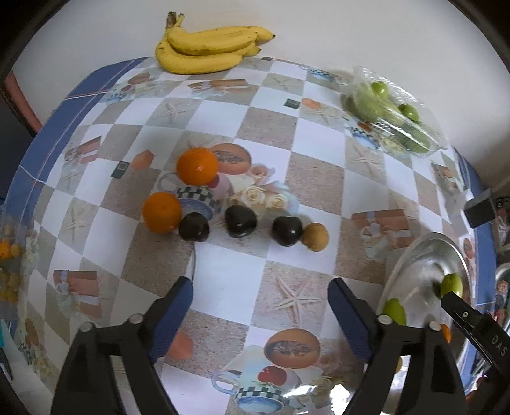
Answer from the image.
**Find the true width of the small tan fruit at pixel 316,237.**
approx. 2.6 centimetres

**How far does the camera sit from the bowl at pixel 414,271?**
approx. 17.8 centimetres

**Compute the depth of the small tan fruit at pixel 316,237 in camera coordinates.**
approx. 16.1 centimetres

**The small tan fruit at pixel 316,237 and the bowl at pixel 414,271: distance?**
approx. 15.1 centimetres

